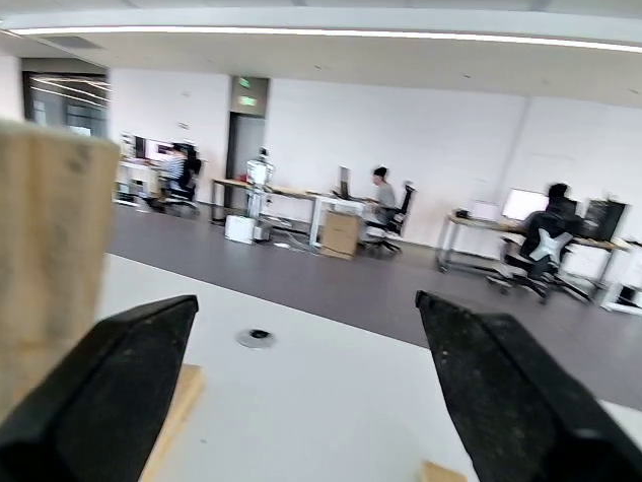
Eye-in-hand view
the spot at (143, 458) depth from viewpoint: 2.7 in
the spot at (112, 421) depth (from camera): 2.3 in
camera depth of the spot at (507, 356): 2.3 in
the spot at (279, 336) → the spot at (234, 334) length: 2.4 in
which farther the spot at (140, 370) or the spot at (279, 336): the spot at (279, 336)
